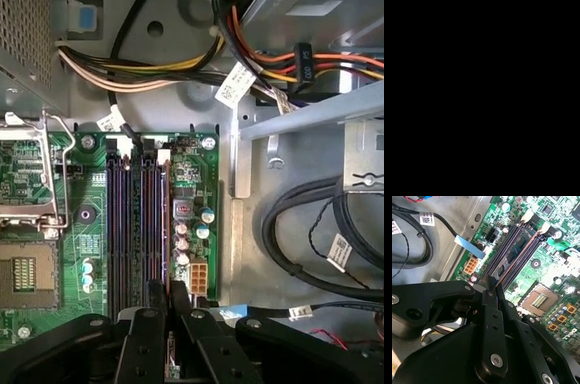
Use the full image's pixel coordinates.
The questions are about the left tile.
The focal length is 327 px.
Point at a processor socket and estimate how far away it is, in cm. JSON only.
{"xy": [24, 272], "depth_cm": 19.8}
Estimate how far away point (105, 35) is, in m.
0.199
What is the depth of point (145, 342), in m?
0.092
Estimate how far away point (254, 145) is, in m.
0.210
